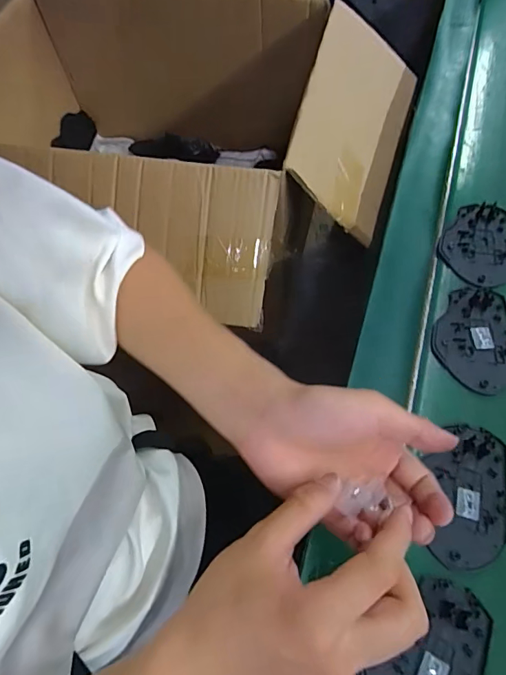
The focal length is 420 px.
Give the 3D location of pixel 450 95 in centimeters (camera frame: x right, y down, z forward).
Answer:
(26.8, -32.9, 58.8)

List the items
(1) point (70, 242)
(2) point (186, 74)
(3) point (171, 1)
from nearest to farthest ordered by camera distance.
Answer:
1. (1) point (70, 242)
2. (3) point (171, 1)
3. (2) point (186, 74)

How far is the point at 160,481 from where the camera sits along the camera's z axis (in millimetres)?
452

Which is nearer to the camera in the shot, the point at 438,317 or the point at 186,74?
the point at 438,317

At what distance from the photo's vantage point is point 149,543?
0.430m

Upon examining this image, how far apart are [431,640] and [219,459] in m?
0.309

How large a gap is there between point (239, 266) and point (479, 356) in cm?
26.1

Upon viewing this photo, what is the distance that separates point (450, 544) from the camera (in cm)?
32.8

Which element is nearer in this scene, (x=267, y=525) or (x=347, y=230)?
(x=267, y=525)

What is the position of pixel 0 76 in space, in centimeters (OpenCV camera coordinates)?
(-48.9, -50.4, 80.4)

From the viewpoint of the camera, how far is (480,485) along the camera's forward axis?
0.348 m

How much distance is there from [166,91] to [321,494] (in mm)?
820

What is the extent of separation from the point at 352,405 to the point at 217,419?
93 millimetres

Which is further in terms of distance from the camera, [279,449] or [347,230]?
[347,230]

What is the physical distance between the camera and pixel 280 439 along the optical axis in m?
0.271

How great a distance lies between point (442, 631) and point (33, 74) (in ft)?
3.391

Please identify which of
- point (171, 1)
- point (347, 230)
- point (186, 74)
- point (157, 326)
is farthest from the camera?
point (186, 74)

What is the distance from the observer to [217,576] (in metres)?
0.245

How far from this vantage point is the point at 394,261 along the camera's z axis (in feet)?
1.491

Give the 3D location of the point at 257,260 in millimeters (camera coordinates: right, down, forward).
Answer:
(5, -88, 486)

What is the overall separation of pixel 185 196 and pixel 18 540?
36.5 centimetres

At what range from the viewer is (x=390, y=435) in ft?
0.904

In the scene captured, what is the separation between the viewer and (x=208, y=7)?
2.209 feet
